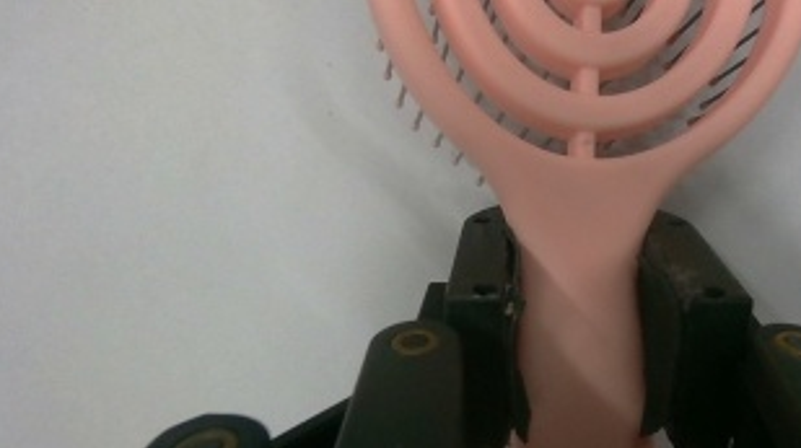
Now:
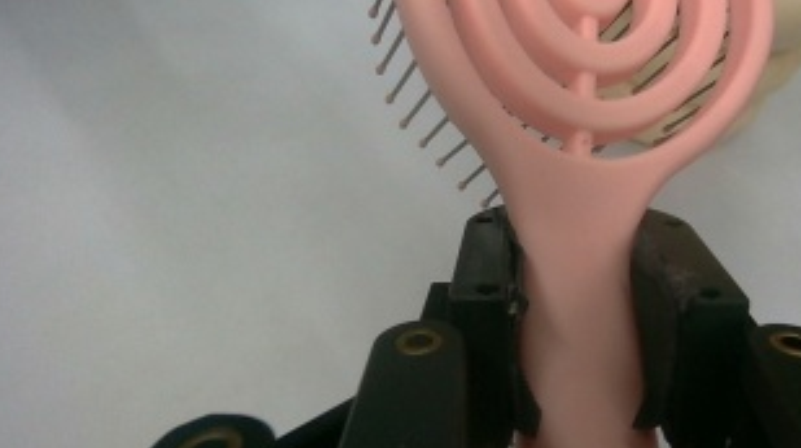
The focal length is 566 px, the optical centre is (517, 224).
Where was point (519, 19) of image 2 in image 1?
moved
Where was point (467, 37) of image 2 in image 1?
moved
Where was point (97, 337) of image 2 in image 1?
out of view
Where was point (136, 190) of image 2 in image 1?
out of view
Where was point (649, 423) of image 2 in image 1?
on the gripper
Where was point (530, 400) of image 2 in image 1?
on the gripper
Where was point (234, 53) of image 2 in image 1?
out of view
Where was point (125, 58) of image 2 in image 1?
out of view
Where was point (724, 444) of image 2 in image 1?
on the gripper
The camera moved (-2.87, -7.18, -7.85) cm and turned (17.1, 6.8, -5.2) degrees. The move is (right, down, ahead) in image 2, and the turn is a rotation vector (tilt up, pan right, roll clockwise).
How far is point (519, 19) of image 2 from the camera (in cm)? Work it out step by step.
Match in image 1: it moved, so can't triangulate
Depth ~ 8.9 cm
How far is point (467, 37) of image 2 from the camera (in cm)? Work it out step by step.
Match in image 1: it moved, so can't triangulate
Depth ~ 8.8 cm
